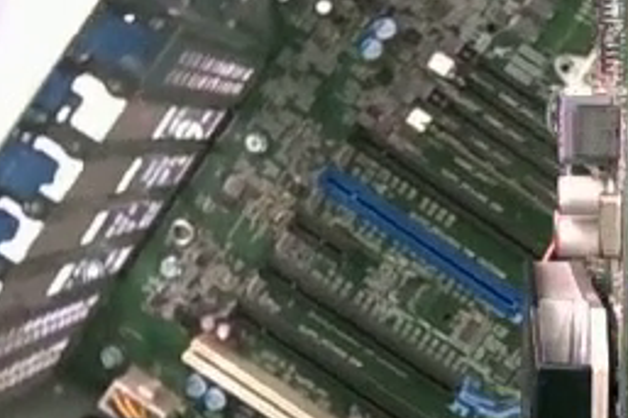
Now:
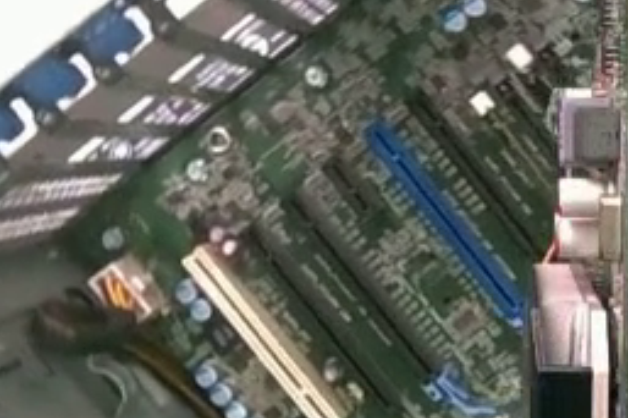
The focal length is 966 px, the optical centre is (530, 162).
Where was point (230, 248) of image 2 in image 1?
[225, 331]
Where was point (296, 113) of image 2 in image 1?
[248, 183]
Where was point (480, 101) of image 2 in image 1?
[416, 118]
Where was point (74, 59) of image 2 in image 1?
[0, 203]
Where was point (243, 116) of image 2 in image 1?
[198, 201]
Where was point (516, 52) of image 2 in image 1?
[437, 60]
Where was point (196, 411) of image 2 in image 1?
out of view
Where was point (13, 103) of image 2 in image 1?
out of view
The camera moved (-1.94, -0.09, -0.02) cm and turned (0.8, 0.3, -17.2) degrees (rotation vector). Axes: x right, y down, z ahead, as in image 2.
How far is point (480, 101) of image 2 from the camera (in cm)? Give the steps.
Same point in image 1: (416, 118)
Lens distortion: small
With the camera's turn undone = (416, 118) rotated by (-0.8, -0.3, 17.2) degrees = (427, 99)
Parallax in x = 427 - 480 = -53 px
Pixels from centre = 427 - 530 = -103 px
Depth = (focal length × move right - pixels from centre × move ahead) / parallax = (966 × (-1.94) - (-103) × (-0.02)) / (-53) = (-1874.04 - 2.06) / (-53) = -1876.1 / (-53) = 35.4 cm
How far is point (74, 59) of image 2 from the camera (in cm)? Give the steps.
Same point in image 1: (0, 203)
Lens distortion: too large to triangulate
Depth ≈ 26.1 cm
